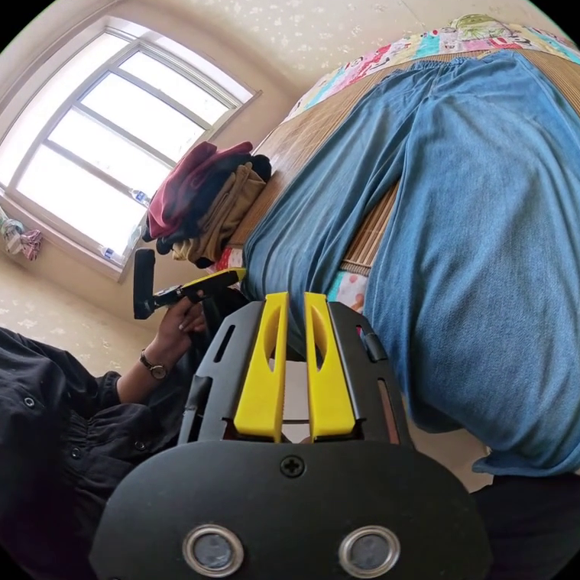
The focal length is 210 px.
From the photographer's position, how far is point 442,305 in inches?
4.74

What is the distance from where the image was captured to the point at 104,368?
27.99 inches

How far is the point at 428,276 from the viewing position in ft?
0.443

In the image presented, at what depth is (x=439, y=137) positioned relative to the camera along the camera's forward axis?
184 millimetres

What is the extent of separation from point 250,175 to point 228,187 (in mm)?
76

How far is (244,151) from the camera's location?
20.05 inches

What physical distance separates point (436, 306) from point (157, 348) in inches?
14.96

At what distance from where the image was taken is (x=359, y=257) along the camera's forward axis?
19.9cm

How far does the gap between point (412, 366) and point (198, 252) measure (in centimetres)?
51.9

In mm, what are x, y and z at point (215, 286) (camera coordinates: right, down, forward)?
(-117, -7, 325)

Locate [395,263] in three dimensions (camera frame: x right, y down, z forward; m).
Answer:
(0.087, -0.023, 0.163)

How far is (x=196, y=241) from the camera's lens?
19.80 inches

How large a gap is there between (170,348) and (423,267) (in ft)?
1.191

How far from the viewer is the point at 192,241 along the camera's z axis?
50.1 centimetres

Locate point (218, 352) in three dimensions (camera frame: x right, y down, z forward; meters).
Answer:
(-0.030, 0.025, 0.082)

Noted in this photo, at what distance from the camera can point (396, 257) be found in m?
0.165

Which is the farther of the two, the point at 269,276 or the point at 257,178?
the point at 257,178

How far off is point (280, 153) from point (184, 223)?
0.399 m

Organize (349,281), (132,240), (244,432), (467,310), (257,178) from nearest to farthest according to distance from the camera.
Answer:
(244,432), (467,310), (349,281), (257,178), (132,240)

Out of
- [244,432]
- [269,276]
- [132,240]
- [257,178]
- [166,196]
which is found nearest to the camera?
[244,432]

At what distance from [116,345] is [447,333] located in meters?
1.407

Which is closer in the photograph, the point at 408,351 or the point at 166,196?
the point at 408,351
